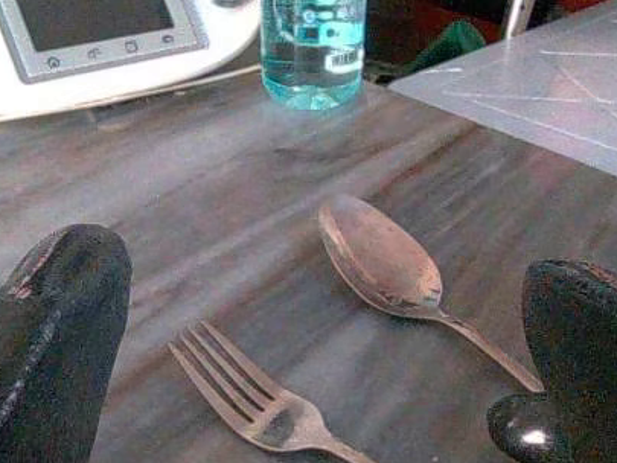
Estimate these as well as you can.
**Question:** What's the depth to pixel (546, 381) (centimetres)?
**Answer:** 10 centimetres

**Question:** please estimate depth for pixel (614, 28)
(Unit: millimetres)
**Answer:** 594 millimetres

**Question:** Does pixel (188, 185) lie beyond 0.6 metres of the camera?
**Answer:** No

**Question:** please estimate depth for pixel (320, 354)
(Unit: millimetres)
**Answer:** 234 millimetres

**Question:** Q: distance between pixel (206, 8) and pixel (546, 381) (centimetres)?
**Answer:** 38 centimetres

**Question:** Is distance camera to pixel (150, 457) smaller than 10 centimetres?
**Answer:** No

